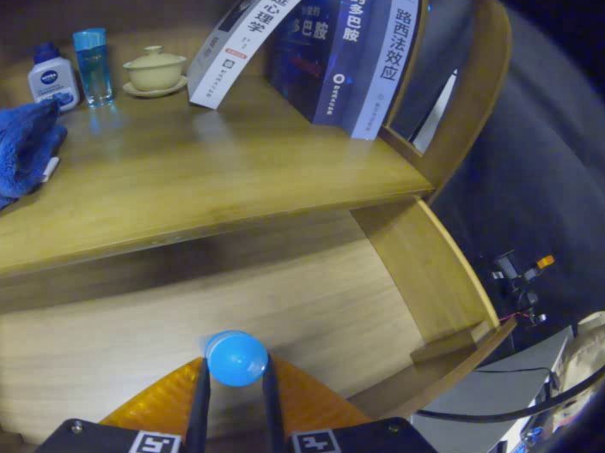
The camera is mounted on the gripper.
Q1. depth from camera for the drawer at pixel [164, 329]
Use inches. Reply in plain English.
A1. The range from the camera to the drawer at pixel [164, 329] is 8.5 in.

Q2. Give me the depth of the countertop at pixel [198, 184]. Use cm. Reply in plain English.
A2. The camera is separated from the countertop at pixel [198, 184] by 19.4 cm.

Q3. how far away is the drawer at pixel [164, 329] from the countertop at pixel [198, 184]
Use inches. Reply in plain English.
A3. The vector from the countertop at pixel [198, 184] to the drawer at pixel [164, 329] has a length of 6.0 in.

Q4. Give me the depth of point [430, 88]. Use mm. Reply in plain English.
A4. Measured from the camera, point [430, 88] is 752 mm away.

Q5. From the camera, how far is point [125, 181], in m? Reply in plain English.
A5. The depth of point [125, 181] is 0.181 m.

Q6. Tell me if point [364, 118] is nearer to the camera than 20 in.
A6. Yep

